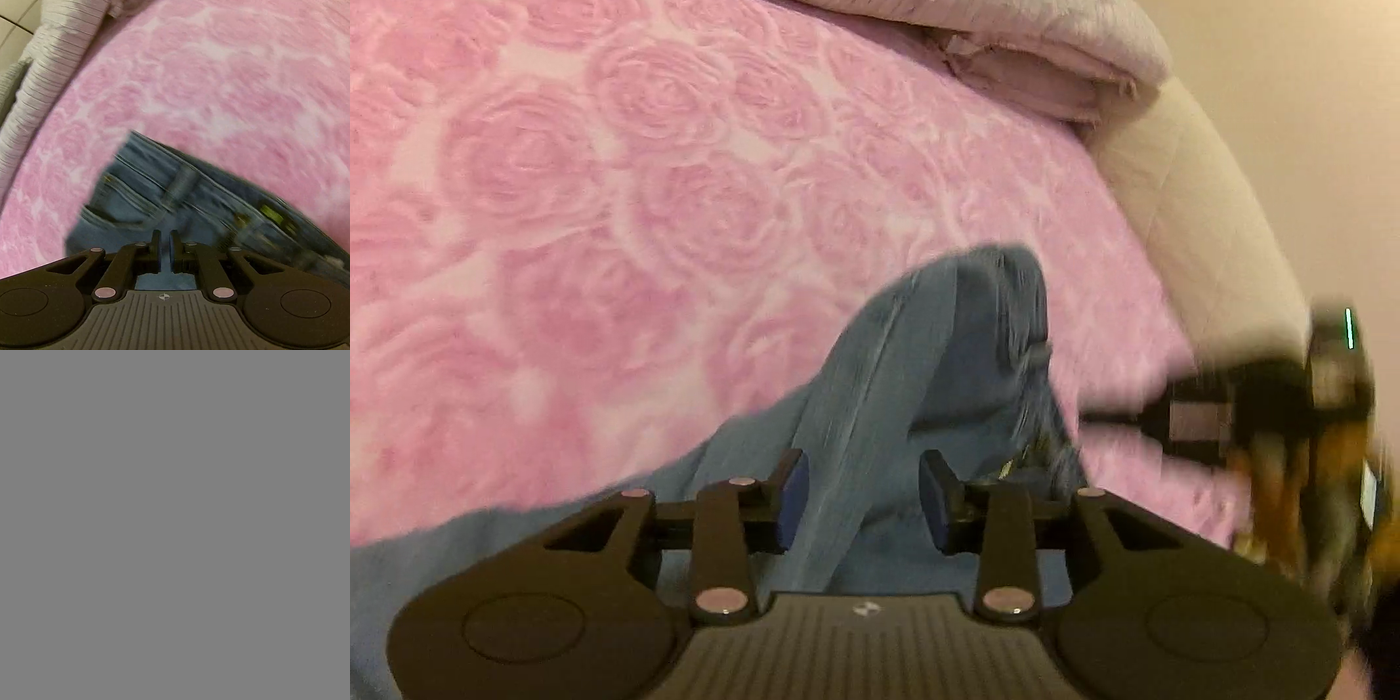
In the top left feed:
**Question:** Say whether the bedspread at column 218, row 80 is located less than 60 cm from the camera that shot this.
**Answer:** Yep.

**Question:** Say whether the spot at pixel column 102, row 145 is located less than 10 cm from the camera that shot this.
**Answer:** Nope.

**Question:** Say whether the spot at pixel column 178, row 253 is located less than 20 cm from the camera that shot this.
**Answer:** Yep.

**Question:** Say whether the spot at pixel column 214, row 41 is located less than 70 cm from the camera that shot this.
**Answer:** Yep.

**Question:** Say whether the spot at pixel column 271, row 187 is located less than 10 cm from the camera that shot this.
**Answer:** Nope.

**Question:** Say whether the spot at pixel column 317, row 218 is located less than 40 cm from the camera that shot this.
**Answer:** Yep.

